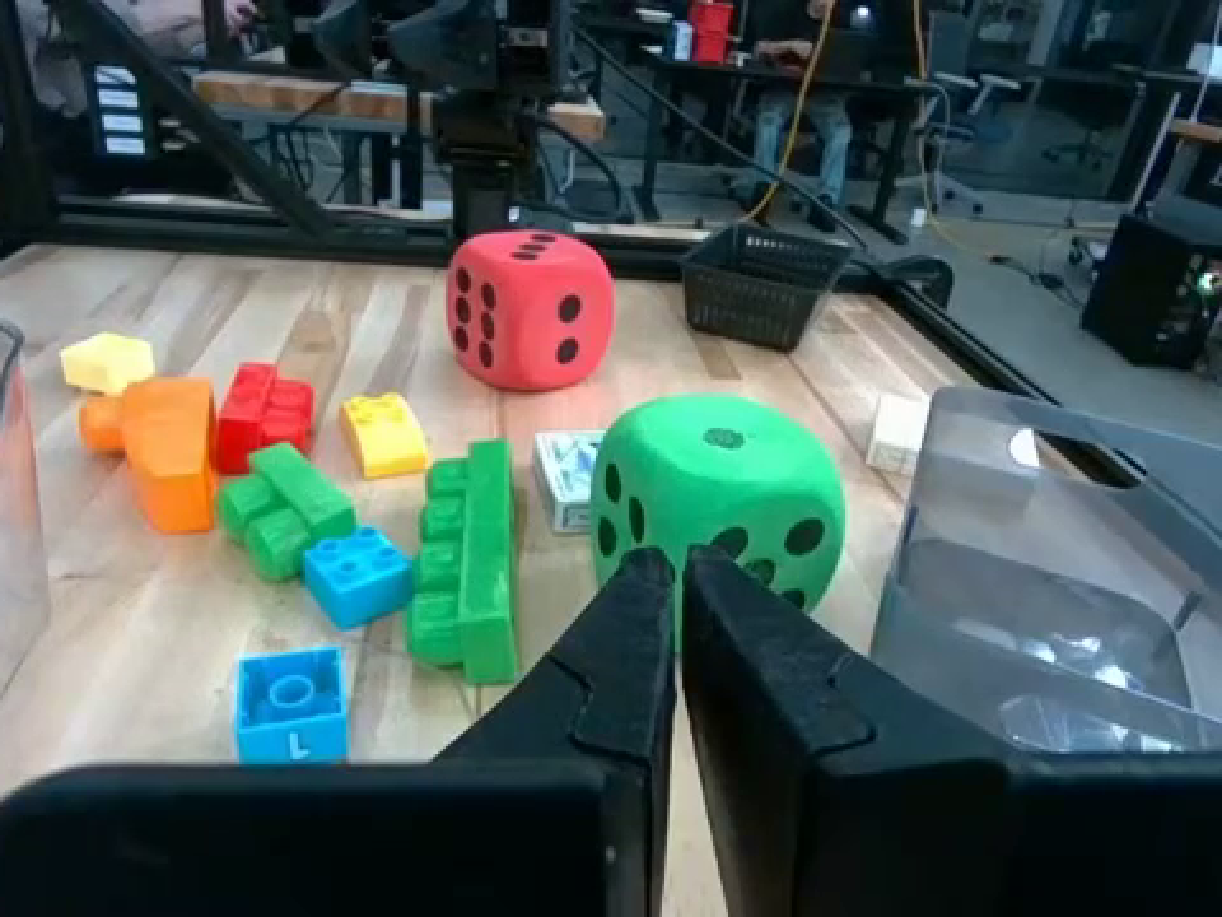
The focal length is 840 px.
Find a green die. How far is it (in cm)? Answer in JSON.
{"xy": [719, 513], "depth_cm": 29.5}
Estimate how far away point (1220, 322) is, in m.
2.988
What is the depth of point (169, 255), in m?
0.667
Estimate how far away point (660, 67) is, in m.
3.660
